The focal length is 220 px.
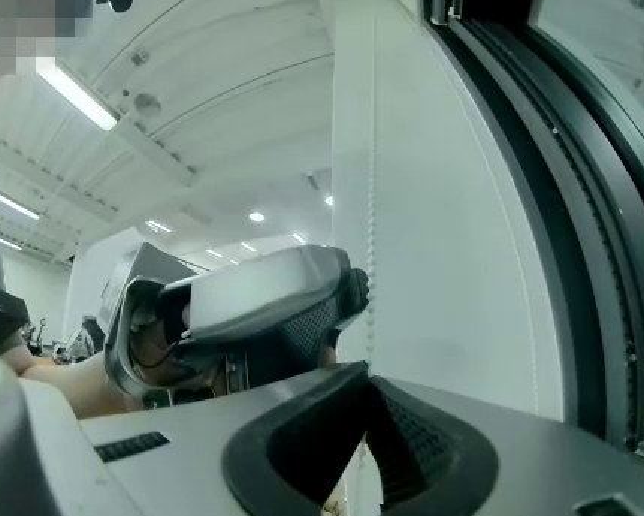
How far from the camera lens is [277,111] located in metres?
1.62

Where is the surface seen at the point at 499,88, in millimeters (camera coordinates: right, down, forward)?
(263, -271, 234)

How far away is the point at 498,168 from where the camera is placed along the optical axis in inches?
8.86

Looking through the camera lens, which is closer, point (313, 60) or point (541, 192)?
point (541, 192)

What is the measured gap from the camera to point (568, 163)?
0.449ft

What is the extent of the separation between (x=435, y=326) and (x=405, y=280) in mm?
58

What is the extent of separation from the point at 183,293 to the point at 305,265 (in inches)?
3.02

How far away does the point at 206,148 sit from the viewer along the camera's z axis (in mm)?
1966

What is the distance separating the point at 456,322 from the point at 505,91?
336 mm

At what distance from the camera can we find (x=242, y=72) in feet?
4.22

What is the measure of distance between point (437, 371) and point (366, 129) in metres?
0.34

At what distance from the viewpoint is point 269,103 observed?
1.54 meters

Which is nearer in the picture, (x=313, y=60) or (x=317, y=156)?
(x=313, y=60)

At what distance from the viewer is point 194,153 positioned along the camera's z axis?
2.01 meters

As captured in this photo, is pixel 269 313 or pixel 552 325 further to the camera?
pixel 552 325

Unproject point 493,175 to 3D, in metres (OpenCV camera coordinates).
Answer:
(0.217, -0.109, 0.228)

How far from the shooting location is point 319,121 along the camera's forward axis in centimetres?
170.5

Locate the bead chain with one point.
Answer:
[372,178]
